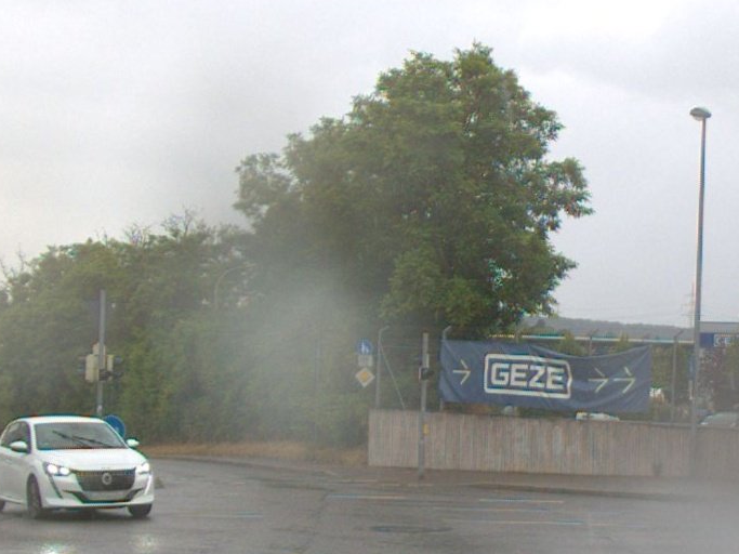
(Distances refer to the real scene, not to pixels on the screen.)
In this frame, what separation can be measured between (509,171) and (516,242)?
4113 mm

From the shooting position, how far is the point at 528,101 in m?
49.5

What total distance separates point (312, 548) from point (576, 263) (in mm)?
29451

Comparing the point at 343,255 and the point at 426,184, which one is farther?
the point at 343,255

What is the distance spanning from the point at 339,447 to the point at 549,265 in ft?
33.1

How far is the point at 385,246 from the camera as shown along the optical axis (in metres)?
50.6

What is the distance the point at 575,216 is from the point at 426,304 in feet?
18.4

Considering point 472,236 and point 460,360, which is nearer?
point 460,360

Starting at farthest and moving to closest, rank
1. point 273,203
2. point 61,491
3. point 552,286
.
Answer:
point 273,203
point 552,286
point 61,491

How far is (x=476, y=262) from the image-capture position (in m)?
50.1

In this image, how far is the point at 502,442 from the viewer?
4346 centimetres

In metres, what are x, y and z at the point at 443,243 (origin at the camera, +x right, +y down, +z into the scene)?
(2.07, -0.88, 49.13)

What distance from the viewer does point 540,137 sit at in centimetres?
5441

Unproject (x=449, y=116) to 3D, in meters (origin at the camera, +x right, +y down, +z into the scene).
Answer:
(2.18, -4.10, 47.35)

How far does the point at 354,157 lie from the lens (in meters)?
50.2

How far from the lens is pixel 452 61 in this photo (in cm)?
5083

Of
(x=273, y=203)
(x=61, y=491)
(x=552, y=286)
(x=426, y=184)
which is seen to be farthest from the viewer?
(x=273, y=203)

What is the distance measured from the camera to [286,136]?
58330 mm

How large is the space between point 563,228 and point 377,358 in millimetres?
7712

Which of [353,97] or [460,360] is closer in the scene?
[460,360]

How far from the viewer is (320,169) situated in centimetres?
5320

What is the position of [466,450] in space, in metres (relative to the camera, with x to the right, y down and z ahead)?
(2.47, 4.19, 44.38)

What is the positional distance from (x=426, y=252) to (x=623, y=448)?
10048 mm
